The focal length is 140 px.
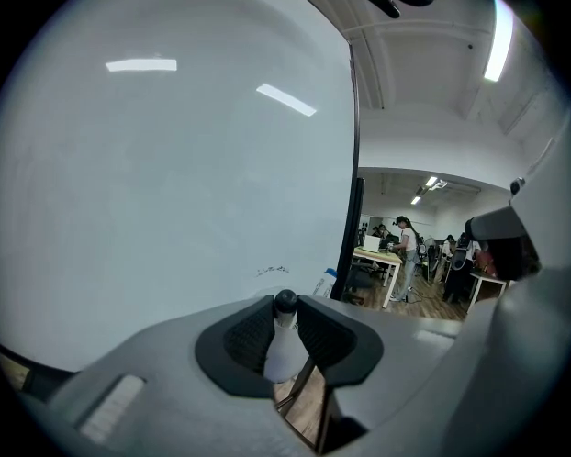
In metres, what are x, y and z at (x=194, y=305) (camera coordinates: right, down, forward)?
(-0.085, 0.072, 0.106)

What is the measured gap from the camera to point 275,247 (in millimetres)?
160

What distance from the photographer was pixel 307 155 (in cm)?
17.1

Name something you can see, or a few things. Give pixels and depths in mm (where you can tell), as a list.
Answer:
- marker (285, 303): 95 mm
- desk (386, 257): 1838 mm
- whiteboard (156, 180)

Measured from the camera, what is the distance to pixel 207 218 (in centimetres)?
10.7

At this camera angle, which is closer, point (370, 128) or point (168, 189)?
point (168, 189)

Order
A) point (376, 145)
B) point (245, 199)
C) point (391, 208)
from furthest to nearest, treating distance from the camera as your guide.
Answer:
1. point (391, 208)
2. point (376, 145)
3. point (245, 199)

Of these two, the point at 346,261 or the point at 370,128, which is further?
the point at 370,128

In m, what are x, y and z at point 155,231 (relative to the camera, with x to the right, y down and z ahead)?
(-0.097, 0.002, 0.081)

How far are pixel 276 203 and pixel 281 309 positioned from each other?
10.6cm

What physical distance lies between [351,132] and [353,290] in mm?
2045

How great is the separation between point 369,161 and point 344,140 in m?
2.453

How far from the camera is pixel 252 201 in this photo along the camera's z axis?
0.133m

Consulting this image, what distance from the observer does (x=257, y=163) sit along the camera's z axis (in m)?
0.129

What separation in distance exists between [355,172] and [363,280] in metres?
1.692

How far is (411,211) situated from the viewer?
11.787 ft

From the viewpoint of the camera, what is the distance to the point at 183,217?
0.308ft

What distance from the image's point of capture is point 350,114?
23.9 centimetres
